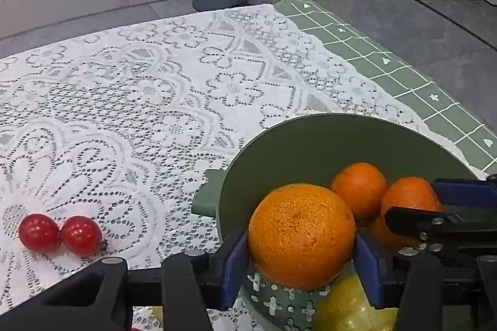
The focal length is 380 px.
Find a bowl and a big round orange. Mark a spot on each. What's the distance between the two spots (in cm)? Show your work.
Bowl: at (328, 139), depth: about 29.3 cm
Big round orange: at (302, 236), depth: about 13.5 cm
Offset across the image: about 4.3 cm
Depth offset = 29.3 - 13.5 = 15.8 cm
Total distance = sqrt(offset across the image^2 + depth offset^2) = sqrt(4.3^2 + 15.8^2) = 16.4 cm
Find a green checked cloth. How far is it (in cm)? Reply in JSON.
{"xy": [435, 93], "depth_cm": 51.6}
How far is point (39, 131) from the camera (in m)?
0.32
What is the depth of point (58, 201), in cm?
26.9
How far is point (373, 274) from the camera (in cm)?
11.2
